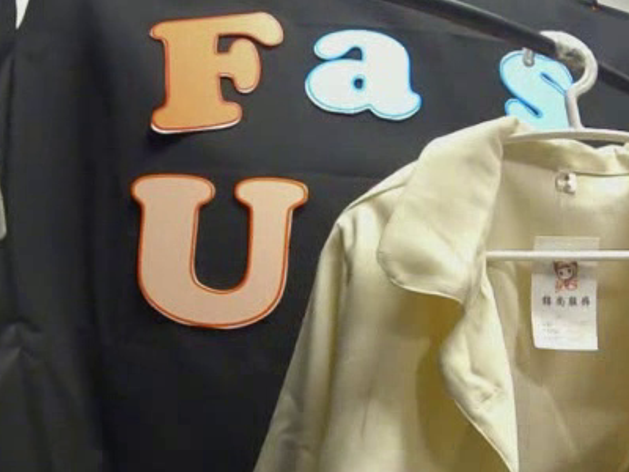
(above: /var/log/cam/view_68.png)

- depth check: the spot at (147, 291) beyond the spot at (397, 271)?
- yes
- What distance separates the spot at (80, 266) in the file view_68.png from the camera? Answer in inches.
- 35.6 in
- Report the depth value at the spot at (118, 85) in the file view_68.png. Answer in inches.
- 38.2 in
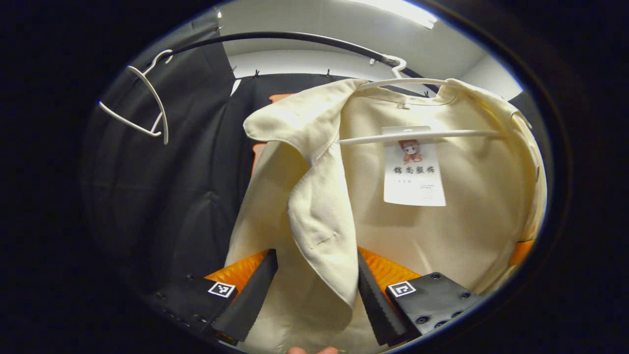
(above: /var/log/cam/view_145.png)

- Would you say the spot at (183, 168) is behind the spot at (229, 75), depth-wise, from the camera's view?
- no
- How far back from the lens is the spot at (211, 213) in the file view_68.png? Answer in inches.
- 36.2 in
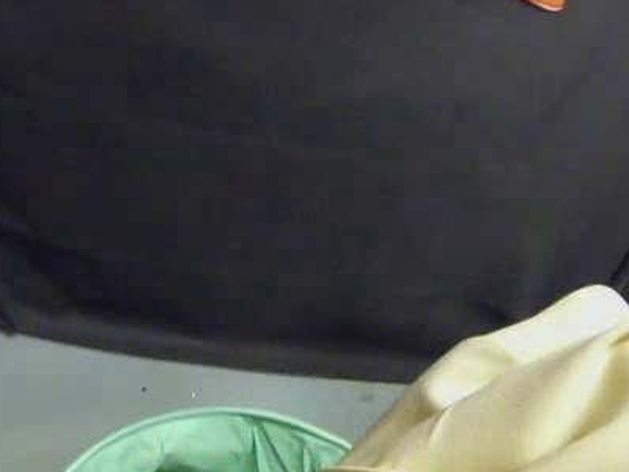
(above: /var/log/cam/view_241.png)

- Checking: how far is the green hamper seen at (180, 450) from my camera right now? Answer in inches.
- 18.2 in
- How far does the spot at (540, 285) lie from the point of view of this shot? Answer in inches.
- 37.7 in
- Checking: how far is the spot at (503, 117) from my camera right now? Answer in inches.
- 31.3 in
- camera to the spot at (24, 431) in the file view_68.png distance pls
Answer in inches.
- 28.6 in
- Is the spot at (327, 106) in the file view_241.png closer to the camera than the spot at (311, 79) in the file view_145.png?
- yes
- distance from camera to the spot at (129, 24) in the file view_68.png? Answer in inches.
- 39.7 in
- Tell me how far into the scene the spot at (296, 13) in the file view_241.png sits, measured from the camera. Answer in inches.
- 25.4 in
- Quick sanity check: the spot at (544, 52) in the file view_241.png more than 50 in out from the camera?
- no
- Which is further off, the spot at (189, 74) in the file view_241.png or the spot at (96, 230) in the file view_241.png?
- the spot at (96, 230) in the file view_241.png
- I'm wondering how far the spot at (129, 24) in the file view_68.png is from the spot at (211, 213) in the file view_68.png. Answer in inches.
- 22.1 in
